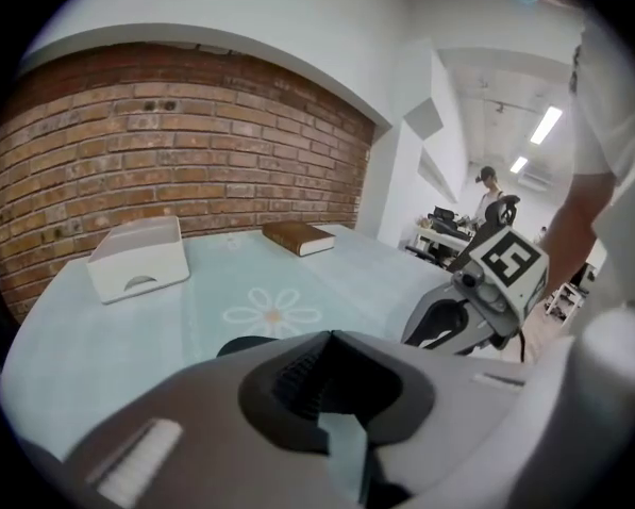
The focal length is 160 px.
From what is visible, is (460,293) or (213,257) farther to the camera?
(213,257)

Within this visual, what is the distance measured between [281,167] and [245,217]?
262mm

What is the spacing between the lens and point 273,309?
26.0 cm

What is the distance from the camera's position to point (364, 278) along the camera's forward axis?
15.48 inches

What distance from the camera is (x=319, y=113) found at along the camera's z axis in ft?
2.010

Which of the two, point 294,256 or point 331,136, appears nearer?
point 294,256

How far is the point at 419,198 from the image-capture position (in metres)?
1.790

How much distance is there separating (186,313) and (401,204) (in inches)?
48.49

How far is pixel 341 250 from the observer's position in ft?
1.794

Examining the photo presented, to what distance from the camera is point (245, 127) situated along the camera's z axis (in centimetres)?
47.3

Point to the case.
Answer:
[244,346]

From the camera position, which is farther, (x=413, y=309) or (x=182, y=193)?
(x=182, y=193)

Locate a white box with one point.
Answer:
(141, 260)

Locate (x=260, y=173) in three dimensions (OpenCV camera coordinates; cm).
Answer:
(-23.2, -32.7, 58.8)

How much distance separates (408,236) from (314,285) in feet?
5.115

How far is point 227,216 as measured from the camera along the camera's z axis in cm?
57.5

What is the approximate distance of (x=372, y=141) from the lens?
0.885 metres

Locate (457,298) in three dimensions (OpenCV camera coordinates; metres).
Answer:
(0.173, 0.055, 0.155)

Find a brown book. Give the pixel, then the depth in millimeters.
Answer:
(298, 236), 473 millimeters

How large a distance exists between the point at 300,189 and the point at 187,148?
49.0cm
